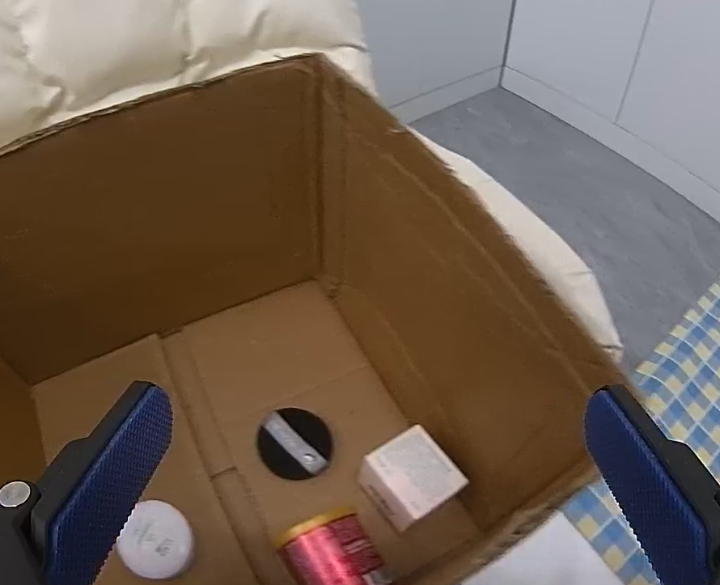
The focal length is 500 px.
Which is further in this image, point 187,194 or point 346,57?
point 346,57

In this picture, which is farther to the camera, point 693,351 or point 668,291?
point 668,291

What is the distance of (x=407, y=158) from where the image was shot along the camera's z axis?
0.798 ft

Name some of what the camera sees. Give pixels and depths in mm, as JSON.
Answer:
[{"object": "cream armchair", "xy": [121, 23], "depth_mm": 383}, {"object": "white round jar", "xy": [155, 541], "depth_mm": 283}, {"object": "red can", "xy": [336, 565], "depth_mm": 250}, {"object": "open cardboard box", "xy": [421, 226], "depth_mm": 258}, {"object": "small white carton", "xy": [414, 474], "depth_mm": 291}]

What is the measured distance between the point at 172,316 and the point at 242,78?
8.17 inches

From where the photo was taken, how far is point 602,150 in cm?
128.2

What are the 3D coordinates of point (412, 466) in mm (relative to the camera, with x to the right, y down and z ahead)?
(32, 108, 294)

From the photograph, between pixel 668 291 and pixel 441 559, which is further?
pixel 668 291

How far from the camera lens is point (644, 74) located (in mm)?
1068

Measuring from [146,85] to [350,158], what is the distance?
0.895 feet

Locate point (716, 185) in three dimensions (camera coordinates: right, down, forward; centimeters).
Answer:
(95.3, -26.4, 105.8)

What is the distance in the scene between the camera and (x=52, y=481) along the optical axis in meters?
0.07

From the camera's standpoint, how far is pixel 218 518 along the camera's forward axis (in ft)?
1.02

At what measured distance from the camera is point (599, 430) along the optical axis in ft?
0.33

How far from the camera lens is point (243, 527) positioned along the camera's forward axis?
313 millimetres

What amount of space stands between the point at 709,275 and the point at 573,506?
39.80 inches

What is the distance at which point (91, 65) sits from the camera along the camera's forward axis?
388 mm

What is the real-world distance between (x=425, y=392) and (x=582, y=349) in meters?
0.18
